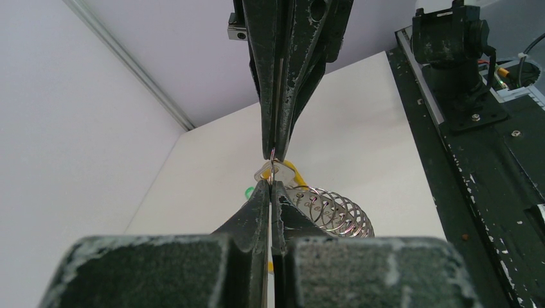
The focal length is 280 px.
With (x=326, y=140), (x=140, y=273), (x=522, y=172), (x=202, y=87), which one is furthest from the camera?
(x=202, y=87)

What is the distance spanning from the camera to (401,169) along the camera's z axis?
1.368ft

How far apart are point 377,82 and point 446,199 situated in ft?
1.063

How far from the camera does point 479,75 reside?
419 millimetres

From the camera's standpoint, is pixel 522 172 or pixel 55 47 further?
pixel 55 47

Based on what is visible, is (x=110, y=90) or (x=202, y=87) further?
(x=202, y=87)

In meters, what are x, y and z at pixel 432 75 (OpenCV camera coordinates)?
(0.251, -0.129, 0.437)

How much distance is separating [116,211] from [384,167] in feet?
2.113

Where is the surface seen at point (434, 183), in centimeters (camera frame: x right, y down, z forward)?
(22.3, 3.8, 38.3)

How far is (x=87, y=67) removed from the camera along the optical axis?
72.6cm

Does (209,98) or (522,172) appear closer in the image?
(522,172)

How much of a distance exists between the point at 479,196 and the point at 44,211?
76.2 cm

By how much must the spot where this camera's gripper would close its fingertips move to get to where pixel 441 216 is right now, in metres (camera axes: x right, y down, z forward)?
(0.212, 0.059, 0.196)

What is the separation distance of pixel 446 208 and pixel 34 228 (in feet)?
2.389

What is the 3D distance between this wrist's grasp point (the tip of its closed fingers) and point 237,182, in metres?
0.464

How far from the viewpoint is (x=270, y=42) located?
0.137 meters

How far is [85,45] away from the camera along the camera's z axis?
736 millimetres

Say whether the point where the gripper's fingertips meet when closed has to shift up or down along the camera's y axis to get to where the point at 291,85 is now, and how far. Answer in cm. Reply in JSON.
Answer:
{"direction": "up", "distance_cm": 5.4}

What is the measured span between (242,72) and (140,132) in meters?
0.353

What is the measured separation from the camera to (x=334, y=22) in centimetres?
16.3

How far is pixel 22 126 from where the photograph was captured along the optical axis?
0.570m

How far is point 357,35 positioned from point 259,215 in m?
0.737

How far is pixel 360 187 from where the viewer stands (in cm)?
43.2

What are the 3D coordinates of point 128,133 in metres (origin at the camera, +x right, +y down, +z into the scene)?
(-0.416, -0.064, 0.786)

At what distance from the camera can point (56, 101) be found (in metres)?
0.638

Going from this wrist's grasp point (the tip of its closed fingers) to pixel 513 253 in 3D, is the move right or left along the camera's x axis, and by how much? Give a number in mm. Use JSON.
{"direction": "right", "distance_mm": 243}

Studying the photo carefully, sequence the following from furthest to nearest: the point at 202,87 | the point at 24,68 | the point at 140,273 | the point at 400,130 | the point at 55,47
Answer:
the point at 202,87
the point at 55,47
the point at 24,68
the point at 400,130
the point at 140,273
